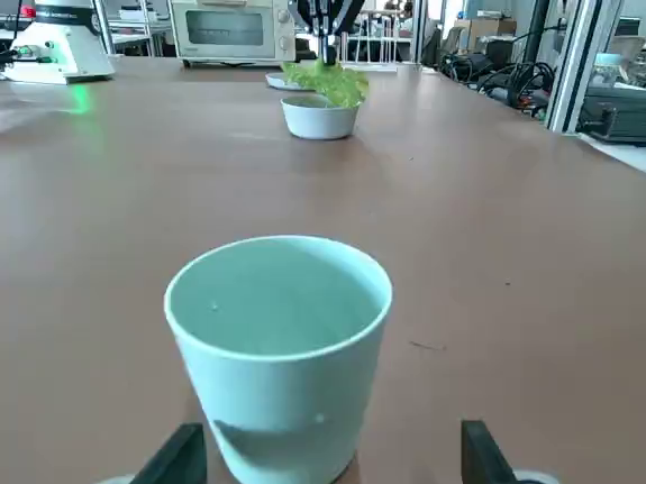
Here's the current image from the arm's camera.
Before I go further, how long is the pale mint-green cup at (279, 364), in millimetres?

100 millimetres end to end.

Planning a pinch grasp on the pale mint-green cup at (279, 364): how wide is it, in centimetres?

7 centimetres or so.

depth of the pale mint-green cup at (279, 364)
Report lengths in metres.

The camera is 0.12 metres from the pale mint-green cup at (279, 364).

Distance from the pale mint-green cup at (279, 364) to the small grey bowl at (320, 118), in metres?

Straight line: 0.55 metres.

